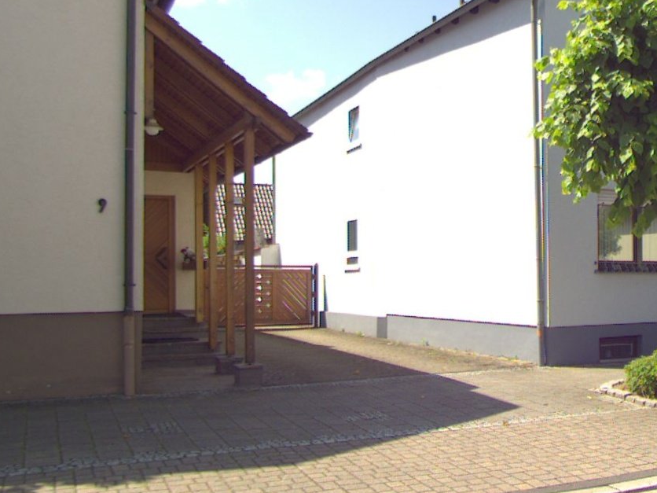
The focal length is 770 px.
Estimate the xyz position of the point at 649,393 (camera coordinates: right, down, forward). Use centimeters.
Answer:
(373, 165, 851)

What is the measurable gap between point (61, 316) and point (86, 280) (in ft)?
1.56

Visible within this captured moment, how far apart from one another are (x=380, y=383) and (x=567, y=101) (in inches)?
160

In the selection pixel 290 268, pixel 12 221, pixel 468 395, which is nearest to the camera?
pixel 468 395

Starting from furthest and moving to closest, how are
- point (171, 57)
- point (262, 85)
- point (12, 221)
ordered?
point (171, 57)
point (262, 85)
point (12, 221)

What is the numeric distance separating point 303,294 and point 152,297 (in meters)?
6.85

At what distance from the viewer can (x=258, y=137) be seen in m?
11.9

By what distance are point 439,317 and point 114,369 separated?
6984mm

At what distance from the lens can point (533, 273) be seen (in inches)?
470

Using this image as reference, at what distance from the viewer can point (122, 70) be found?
986 centimetres

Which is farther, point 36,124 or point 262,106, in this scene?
point 262,106

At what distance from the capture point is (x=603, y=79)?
840 cm

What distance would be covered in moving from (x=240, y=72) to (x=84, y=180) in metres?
2.32

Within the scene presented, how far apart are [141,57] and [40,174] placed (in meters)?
1.86

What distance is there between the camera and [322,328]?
58.1ft

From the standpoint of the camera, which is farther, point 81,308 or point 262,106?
point 262,106

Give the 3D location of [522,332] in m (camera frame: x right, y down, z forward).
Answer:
(3.20, 1.38, 12.46)

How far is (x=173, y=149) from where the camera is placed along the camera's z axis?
1510 cm

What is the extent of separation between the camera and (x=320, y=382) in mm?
9735

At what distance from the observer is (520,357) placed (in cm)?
1185

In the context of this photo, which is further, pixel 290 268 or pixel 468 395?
pixel 290 268

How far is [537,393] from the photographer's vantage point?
8.92m

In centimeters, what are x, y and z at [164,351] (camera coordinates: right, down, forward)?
(-243, 155, 1248)
